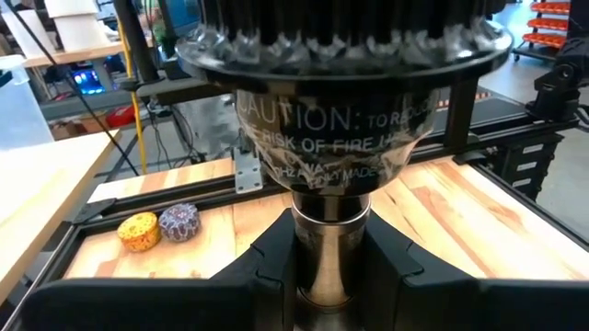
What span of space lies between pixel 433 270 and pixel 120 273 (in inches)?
17.74

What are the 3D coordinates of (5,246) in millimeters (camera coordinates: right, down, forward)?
(-426, 115, 430)

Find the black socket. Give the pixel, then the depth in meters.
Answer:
(340, 28), 0.044 meters

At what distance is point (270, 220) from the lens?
45.0cm

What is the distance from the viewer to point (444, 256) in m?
0.36

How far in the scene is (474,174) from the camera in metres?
0.48

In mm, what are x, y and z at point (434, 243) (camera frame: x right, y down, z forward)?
(175, 95, 376)

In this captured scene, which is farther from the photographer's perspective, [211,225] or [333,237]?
[211,225]

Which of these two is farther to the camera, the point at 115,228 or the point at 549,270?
the point at 115,228

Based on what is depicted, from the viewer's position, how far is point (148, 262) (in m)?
0.41

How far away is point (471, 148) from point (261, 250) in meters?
0.55

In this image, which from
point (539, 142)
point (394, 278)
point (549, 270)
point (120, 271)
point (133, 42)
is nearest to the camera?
point (394, 278)

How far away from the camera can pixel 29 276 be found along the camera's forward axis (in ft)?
1.38

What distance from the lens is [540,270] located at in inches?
12.70

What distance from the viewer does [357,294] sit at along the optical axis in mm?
86

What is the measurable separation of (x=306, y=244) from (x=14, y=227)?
0.59 metres

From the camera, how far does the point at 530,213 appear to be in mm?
394
